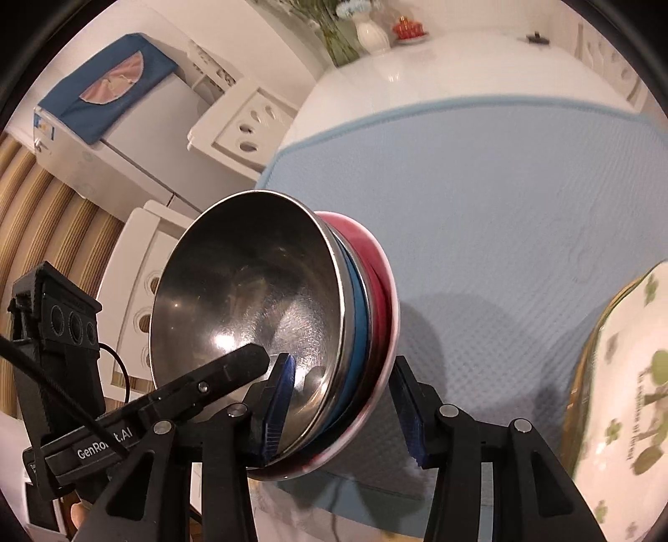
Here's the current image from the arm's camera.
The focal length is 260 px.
Question: Which sits further from the lens, the spot at pixel <178, 176> or the spot at pixel <444, 248>? Reply in plain English.
Answer: Comparing the spot at pixel <178, 176> and the spot at pixel <444, 248>, the more distant object is the spot at pixel <178, 176>.

Question: Tell me the distance between the spot at pixel <444, 248> and the spot at pixel <491, 186>. Reply in plain English.
Answer: The estimated distance from the spot at pixel <491, 186> to the spot at pixel <444, 248> is 3.7in.

Question: Report the depth value at the spot at pixel <210, 199>. Reply in plain English.
Answer: In this image, the depth of the spot at pixel <210, 199> is roughly 35.4in.

